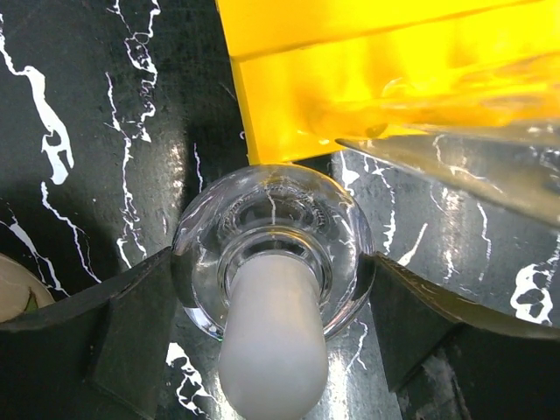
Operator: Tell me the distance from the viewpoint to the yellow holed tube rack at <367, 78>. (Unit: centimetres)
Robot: ~14.6 centimetres
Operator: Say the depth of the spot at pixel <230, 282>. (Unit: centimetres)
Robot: ~12.0 centimetres
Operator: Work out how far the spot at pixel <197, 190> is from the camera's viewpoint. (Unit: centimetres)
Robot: ~16.9 centimetres
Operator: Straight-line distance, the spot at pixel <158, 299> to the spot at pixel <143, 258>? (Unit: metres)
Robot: ~0.069 metres
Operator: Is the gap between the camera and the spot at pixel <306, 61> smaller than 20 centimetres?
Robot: yep
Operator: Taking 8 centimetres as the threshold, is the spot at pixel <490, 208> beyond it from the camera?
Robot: yep
